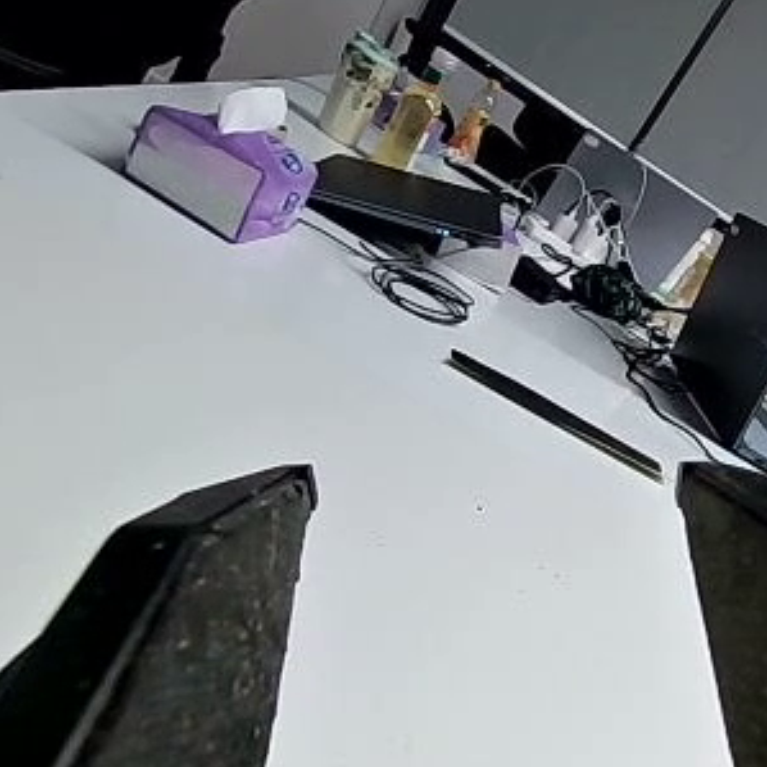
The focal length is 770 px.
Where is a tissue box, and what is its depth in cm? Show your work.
Location: (239, 180)
Opposite edges: (191, 214), (242, 133)
Span in pixels = sqrt((242 - 191)**2 + (214 - 133)**2) = 96 px
Real span ~ 6.6 cm
Distance from the camera = focal length * real span / span in pixels = 770 * 6.6 / 96 = 52.9 cm
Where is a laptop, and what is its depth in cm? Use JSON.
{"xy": [383, 203], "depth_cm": 77.5}
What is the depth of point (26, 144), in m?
0.497
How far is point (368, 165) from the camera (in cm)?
96.3
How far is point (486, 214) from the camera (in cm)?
88.3
